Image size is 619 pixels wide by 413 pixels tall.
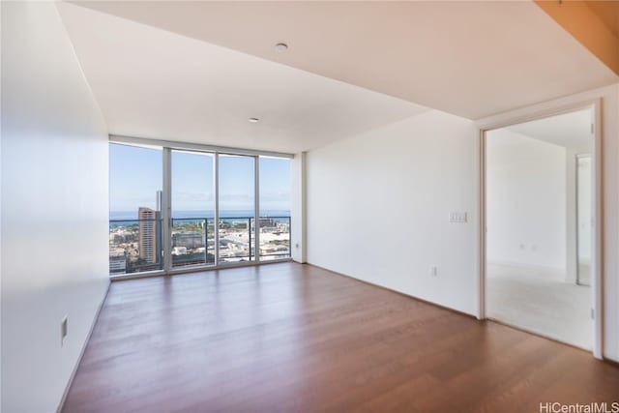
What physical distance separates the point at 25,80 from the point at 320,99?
2.37 meters

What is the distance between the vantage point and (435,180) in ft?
11.6

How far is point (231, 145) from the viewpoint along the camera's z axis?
5527 mm

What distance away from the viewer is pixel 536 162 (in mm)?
5637

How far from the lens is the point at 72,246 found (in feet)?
6.85

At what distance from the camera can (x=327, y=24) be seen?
4.85 ft

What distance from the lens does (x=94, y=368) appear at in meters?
2.14

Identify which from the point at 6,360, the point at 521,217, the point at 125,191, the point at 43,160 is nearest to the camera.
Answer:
the point at 6,360

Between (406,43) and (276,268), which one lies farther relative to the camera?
(276,268)

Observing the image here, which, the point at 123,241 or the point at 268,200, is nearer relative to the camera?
the point at 123,241

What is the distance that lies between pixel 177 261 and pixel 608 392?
567 cm

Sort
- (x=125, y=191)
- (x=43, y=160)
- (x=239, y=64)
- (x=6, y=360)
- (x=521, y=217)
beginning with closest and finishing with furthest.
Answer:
(x=6, y=360) → (x=43, y=160) → (x=239, y=64) → (x=125, y=191) → (x=521, y=217)

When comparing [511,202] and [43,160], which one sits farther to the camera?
[511,202]

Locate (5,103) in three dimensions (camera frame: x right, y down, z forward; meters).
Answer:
(-1.19, -0.41, 1.12)

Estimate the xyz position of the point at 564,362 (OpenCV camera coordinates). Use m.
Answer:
(1.97, 1.21, 2.21)

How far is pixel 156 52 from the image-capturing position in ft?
7.15

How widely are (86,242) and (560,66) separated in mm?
3988

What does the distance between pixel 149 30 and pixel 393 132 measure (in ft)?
10.5

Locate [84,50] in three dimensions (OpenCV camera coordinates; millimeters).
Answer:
(-1693, -1172, 2145)

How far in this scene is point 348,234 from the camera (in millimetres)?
5023

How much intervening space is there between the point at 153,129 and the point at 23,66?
10.8 feet

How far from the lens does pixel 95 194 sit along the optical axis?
309cm

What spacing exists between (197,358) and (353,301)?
2.02 meters
